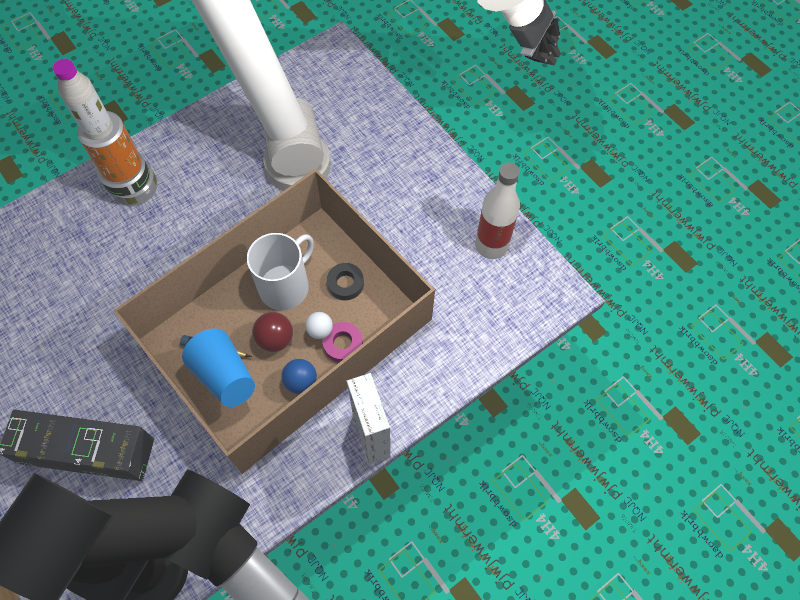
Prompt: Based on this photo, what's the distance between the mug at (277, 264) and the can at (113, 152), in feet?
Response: 1.1

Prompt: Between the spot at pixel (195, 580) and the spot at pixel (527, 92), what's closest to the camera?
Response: spot at pixel (195, 580)

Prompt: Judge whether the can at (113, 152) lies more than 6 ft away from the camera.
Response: no

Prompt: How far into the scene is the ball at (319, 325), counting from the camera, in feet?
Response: 4.0

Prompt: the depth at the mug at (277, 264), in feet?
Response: 4.4

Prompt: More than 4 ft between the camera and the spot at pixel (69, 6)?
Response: yes

